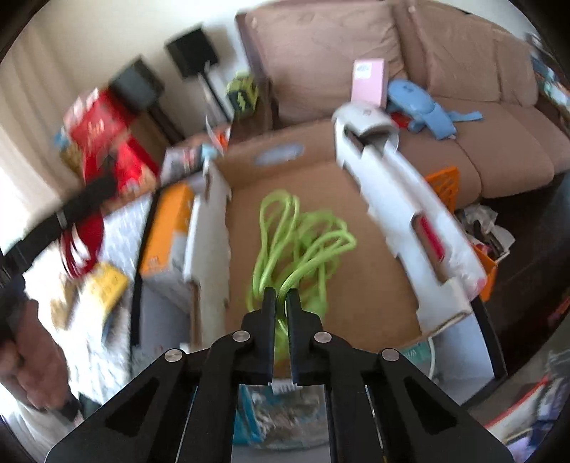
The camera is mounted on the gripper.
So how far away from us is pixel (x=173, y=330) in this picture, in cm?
20.9 cm, roughly.
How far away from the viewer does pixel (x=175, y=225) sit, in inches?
It's about 8.7 in away.
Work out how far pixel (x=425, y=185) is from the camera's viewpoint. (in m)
The camera is 0.149 m from pixel (x=425, y=185).
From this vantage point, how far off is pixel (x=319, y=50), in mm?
That's 541 mm.
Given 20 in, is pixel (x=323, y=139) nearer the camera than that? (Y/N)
Y.
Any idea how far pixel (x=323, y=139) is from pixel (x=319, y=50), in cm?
58.7 cm or so.
